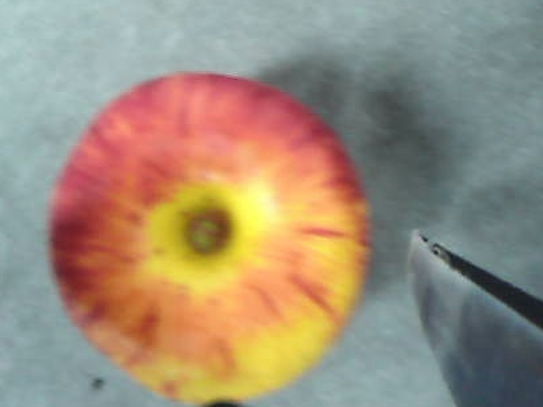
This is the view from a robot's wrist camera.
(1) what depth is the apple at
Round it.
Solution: 11 centimetres.
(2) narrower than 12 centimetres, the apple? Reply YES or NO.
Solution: YES.
